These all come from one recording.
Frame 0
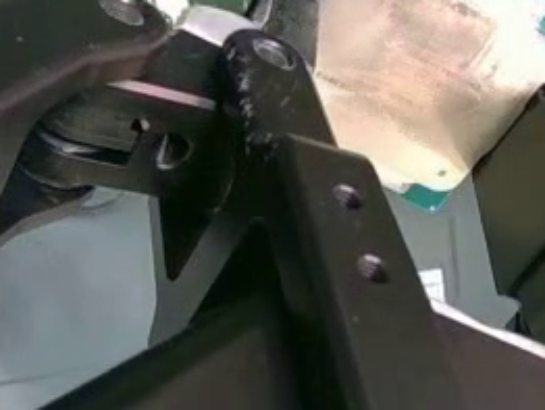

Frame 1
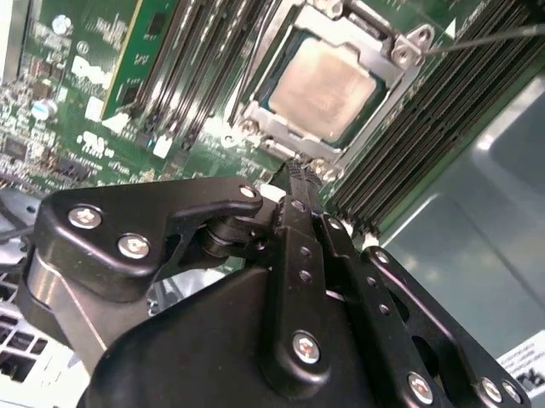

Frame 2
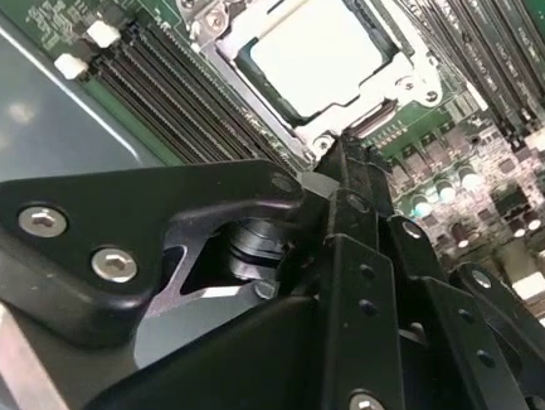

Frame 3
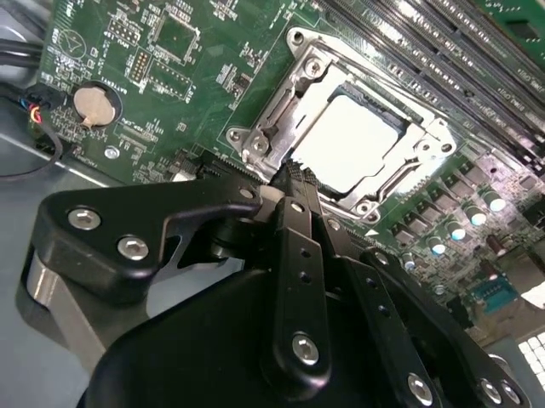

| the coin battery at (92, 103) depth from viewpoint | 16.3 cm |
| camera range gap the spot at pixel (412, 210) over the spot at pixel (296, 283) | 11.9 cm |
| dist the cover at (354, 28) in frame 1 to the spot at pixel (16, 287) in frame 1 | 25.9 cm |
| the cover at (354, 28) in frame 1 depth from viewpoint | 15.2 cm |
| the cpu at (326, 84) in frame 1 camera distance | 16.4 cm |
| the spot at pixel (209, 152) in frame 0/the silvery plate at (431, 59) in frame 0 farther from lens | the silvery plate at (431, 59) in frame 0 |
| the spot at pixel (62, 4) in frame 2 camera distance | 20.6 cm |
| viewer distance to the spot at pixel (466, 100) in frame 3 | 15.7 cm |
